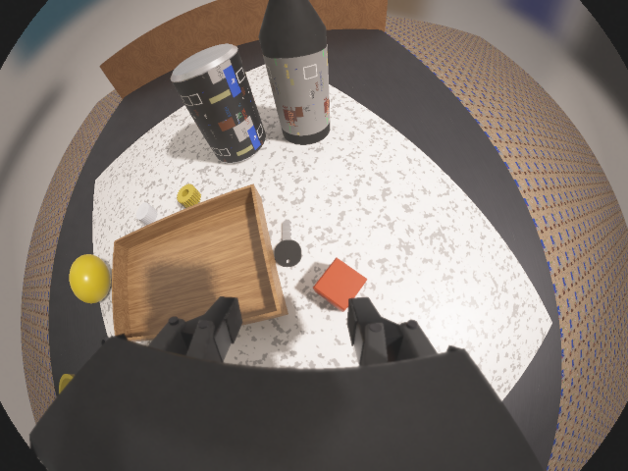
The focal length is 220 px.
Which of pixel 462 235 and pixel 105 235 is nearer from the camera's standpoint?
pixel 462 235

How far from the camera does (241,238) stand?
194 mm

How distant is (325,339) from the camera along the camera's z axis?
0.527 ft

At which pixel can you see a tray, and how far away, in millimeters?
(196, 266), 188 millimeters

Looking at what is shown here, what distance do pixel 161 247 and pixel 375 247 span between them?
0.713 feet

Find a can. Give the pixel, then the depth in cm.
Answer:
(221,102), 15.5 cm

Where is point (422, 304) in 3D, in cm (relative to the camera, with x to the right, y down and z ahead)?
(9.1, 5.8, 16.3)

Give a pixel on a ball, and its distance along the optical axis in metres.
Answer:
(89, 279), 0.147 metres

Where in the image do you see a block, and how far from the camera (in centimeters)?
(340, 284), 14.9 centimeters

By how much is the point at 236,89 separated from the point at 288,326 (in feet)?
0.68

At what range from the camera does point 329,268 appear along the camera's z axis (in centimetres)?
15.4

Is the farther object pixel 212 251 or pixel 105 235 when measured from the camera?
pixel 105 235

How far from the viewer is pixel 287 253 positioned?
0.18 metres

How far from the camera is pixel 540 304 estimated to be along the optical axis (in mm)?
143

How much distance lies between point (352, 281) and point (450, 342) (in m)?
0.11

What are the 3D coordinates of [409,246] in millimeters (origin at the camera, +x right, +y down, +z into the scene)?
(84, 10, 183)

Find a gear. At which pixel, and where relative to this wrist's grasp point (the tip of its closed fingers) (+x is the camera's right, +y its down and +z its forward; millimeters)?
(190, 197), offset (-118, -76, 101)

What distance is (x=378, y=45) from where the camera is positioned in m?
0.35

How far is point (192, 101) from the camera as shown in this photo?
0.478ft

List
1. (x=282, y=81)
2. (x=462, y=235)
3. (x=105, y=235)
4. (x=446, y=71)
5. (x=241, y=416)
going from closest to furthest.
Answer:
(x=241, y=416) < (x=282, y=81) < (x=462, y=235) < (x=105, y=235) < (x=446, y=71)

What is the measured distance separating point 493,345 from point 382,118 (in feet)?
0.94

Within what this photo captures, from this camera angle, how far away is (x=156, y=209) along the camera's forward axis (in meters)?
0.22

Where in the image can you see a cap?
[146, 213]
